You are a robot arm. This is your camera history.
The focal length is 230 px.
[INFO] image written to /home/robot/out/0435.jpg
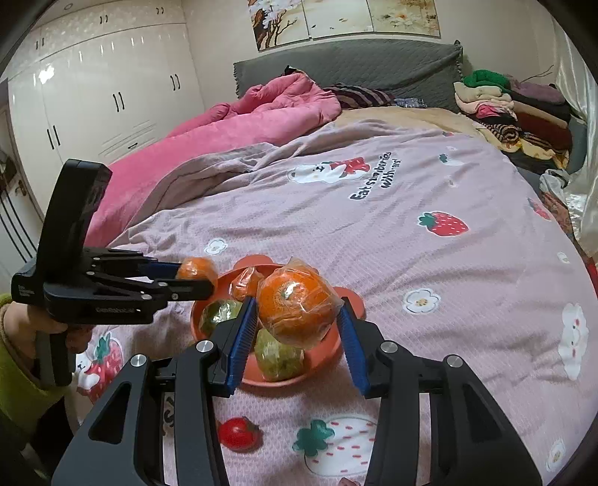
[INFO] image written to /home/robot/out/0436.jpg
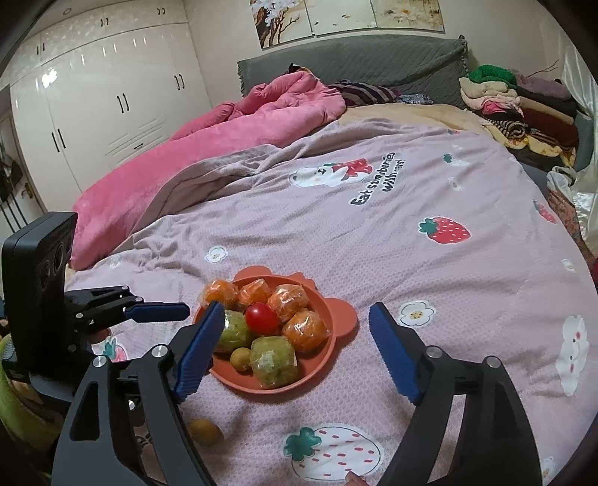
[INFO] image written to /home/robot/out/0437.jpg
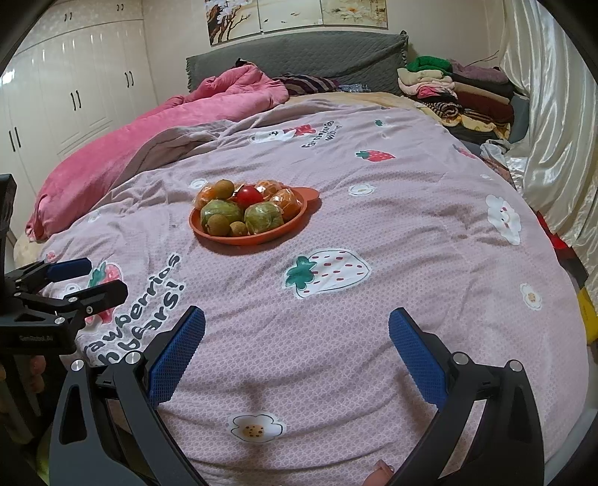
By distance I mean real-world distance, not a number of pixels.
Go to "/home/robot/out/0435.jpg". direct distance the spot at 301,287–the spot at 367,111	55.8 inches
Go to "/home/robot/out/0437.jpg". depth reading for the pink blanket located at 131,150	16.7 inches
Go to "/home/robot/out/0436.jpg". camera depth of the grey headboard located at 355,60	53.9 inches
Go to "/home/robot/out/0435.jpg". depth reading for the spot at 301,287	4.3 inches
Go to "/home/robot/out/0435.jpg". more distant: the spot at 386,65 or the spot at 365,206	the spot at 386,65
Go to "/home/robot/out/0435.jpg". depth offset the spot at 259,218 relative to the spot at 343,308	9.2 inches
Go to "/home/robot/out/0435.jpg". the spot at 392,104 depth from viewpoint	51.8 inches
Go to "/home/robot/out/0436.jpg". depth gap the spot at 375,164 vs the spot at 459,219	7.5 inches
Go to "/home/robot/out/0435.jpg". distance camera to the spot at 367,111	46.0 inches
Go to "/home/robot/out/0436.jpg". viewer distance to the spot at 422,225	11.1 inches
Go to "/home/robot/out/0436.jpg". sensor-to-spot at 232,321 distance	8.0 inches
